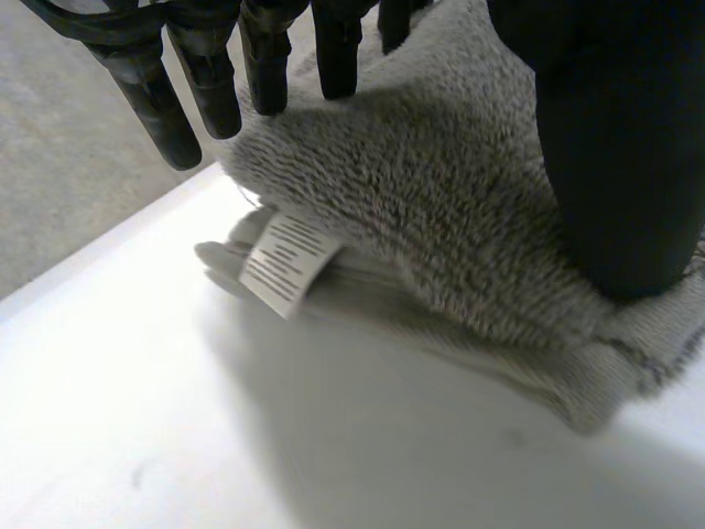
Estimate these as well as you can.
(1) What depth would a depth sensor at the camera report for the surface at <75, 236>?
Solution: 55.2 cm
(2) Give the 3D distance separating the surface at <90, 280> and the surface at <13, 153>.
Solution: 18.7 cm
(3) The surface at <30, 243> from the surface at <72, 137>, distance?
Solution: 14.1 cm
